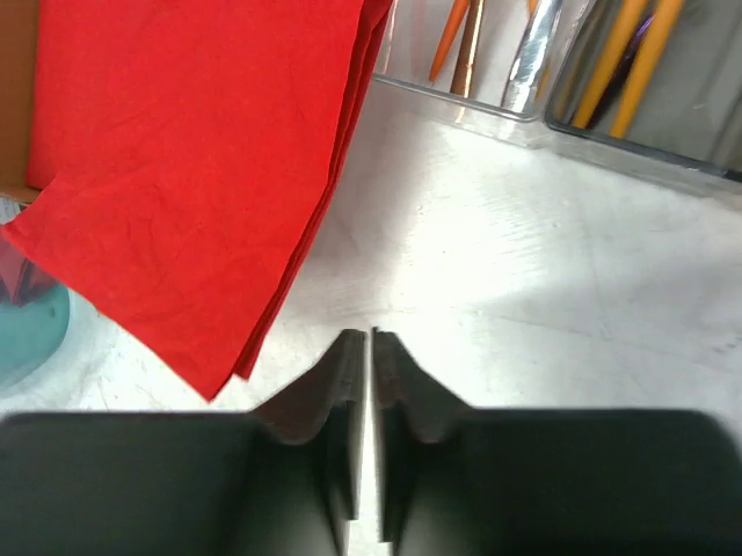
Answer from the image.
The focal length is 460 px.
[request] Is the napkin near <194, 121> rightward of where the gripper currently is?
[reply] No
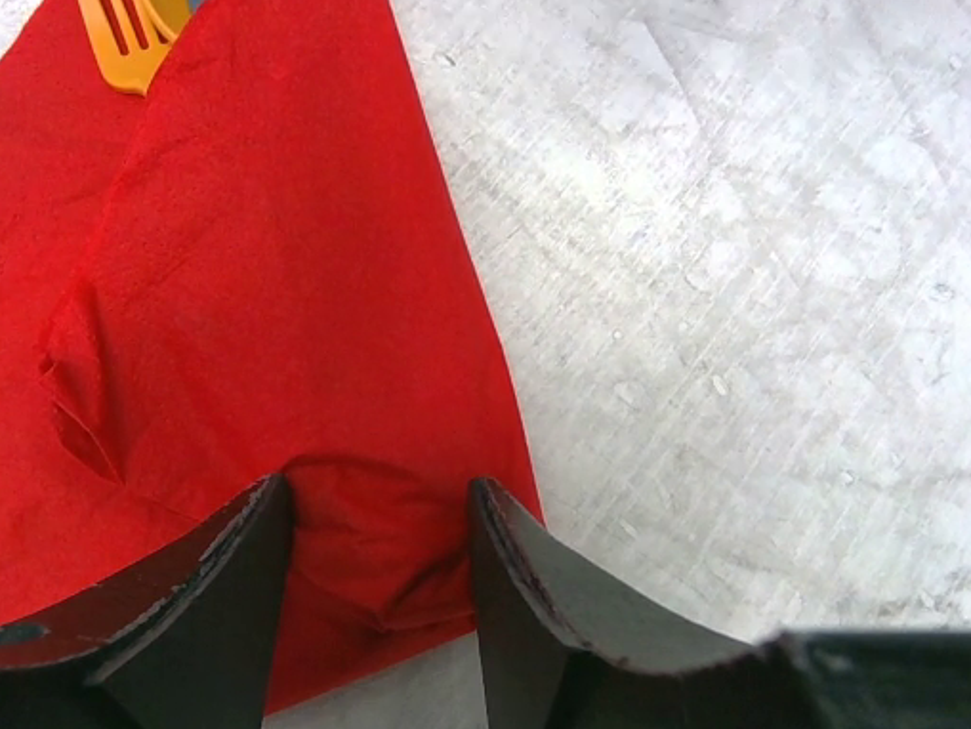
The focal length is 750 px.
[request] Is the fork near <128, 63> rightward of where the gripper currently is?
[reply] No
